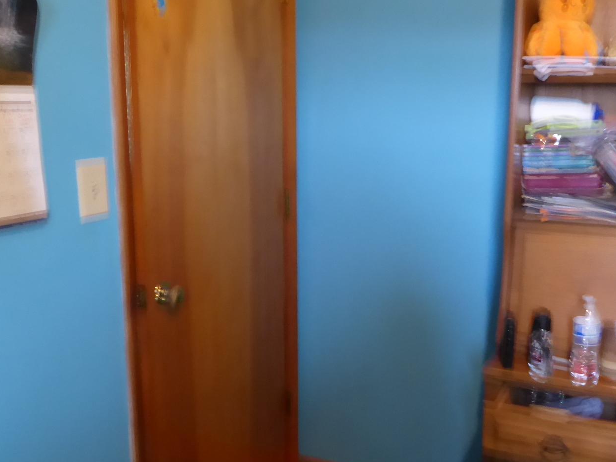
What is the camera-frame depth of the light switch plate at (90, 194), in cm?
157.4
